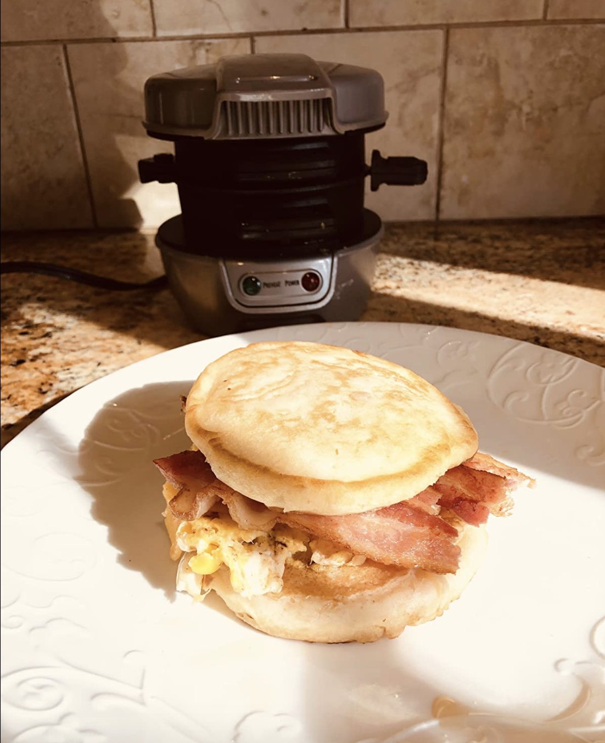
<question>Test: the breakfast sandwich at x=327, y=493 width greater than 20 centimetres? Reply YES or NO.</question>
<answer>NO</answer>
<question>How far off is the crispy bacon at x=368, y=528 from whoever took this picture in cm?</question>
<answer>35.2 centimetres</answer>
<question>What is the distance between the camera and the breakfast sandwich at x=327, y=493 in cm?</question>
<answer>33.6 centimetres</answer>
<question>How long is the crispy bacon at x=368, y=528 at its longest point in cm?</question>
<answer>12.1 centimetres</answer>
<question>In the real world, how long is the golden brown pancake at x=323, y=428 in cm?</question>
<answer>10.6 centimetres</answer>
